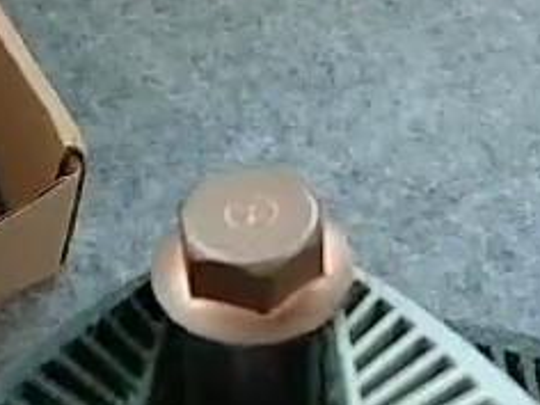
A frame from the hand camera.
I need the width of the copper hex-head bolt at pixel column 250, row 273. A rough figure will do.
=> 2 centimeters
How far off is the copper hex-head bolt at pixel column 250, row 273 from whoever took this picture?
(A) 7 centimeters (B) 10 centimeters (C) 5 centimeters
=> B
